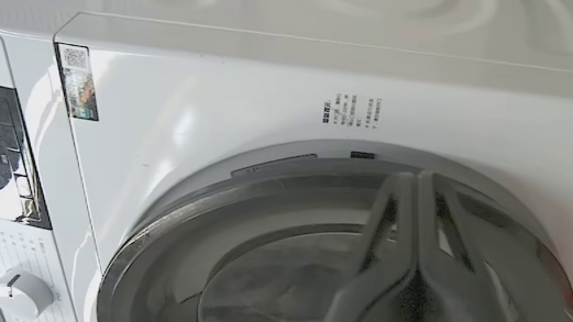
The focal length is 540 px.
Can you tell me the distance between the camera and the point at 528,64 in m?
0.428

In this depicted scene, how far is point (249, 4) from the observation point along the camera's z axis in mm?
487

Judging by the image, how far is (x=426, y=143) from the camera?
1.399ft

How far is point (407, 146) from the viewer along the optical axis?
16.99 inches

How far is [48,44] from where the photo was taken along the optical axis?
1.386 feet

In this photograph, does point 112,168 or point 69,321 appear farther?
point 69,321

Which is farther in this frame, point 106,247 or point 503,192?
point 106,247

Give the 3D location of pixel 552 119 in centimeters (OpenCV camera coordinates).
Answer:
(20.6, -3.1, 39.7)

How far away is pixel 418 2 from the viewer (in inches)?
20.52

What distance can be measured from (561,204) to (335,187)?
0.205 metres

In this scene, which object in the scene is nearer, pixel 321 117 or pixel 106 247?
pixel 321 117

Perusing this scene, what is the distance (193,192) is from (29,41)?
0.521 feet

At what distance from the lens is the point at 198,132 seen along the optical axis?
45.0 cm

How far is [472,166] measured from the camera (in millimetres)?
435

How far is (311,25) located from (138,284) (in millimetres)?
259

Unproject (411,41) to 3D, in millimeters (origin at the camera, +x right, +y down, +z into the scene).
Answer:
(105, -102, 452)

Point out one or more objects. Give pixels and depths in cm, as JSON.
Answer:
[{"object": "corner sticker", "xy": [77, 81], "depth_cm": 43.8}]

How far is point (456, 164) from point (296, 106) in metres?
0.138
